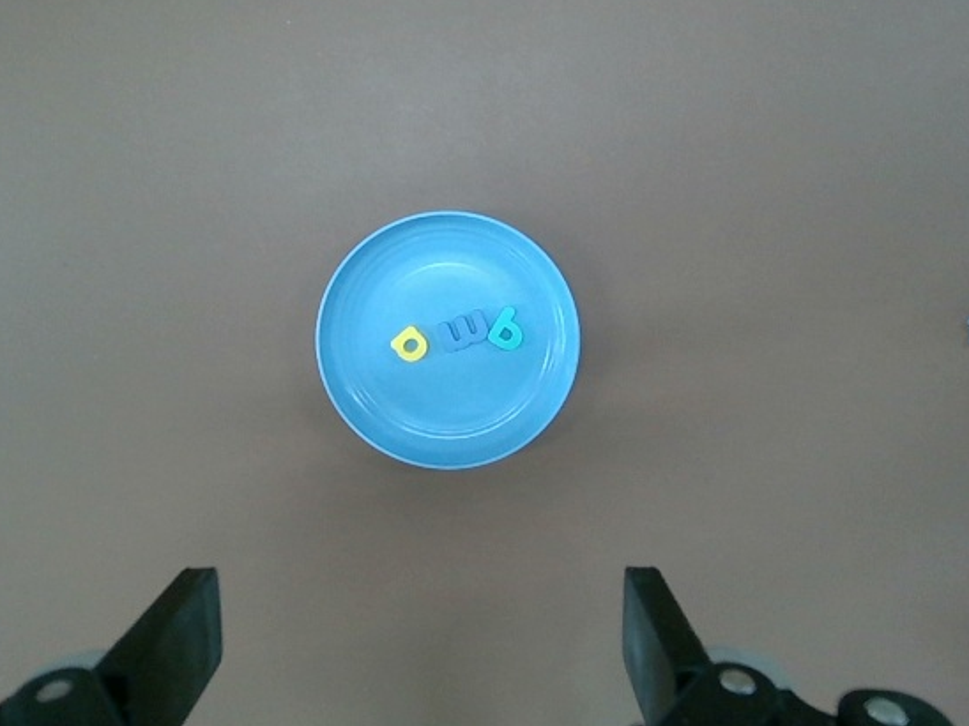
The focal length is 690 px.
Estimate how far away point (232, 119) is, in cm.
51.2
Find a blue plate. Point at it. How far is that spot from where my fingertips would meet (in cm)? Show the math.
Where the fingertips would meet: pixel (424, 582), depth ~ 16.4 cm
Blue plate: pixel (448, 324), depth ~ 53.1 cm
Ahead = object depth - fingertip depth = 53.1 - 16.4 = 36.7 cm
Right of the fingertips ~ -0.4 cm
Down from the fingertips ~ -6.2 cm
Straight-line distance = sqrt(ahead**2 + right**2 + down**2) = sqrt(36.7**2 + (-0.4)**2 + (-6.2)**2) = 37.2 cm
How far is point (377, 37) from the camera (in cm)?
50.5
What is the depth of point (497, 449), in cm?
53.1
